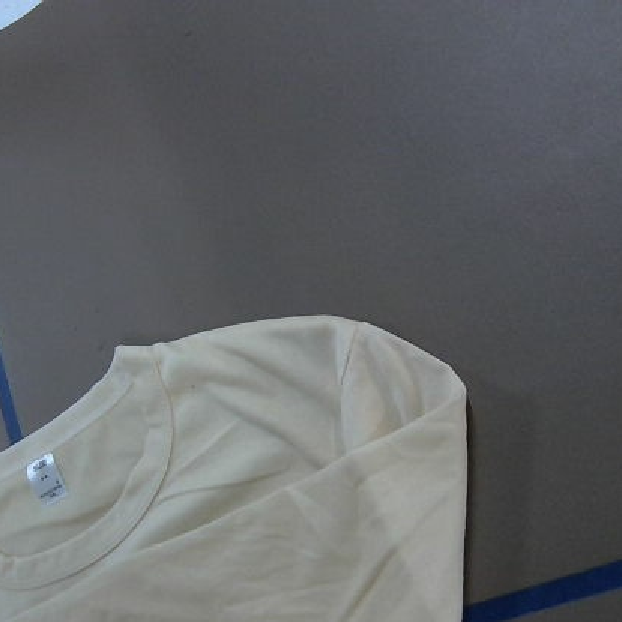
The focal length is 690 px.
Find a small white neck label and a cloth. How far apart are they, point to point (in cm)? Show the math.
Small white neck label: at (47, 484), depth ~ 38.2 cm
Cloth: at (241, 544), depth ~ 32.3 cm
Gap in the image plane ~ 11.5 cm
Depth gap = 38.2 - 32.3 = 5.9 cm
Total distance = sqrt(gap in the image plane**2 + depth gap**2) = sqrt(11.5**2 + 5.9**2) = 12.9 cm
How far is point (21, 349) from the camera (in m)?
0.401
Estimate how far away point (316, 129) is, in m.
0.338
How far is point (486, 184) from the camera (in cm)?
30.4
